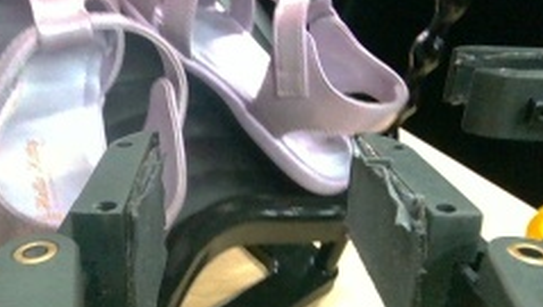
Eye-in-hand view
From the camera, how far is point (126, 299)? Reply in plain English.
That's 7.7 cm.
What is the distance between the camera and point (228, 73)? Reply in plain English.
24.3 cm, roughly.
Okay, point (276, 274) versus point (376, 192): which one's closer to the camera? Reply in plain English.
point (376, 192)
